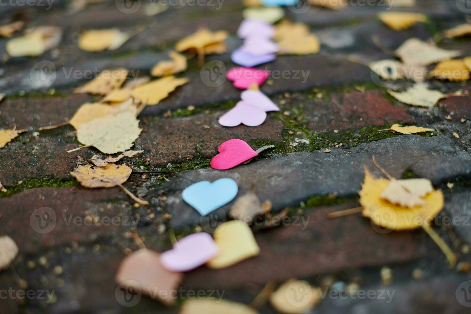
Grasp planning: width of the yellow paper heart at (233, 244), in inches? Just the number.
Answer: 1.2
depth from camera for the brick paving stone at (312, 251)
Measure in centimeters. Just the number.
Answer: 28.4
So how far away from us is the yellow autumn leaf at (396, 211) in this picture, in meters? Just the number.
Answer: 0.296
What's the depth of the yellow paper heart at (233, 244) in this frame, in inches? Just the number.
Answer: 11.3
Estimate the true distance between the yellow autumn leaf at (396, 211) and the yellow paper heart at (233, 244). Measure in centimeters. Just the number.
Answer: 10.1
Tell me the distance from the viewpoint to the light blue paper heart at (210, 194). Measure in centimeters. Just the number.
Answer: 31.6
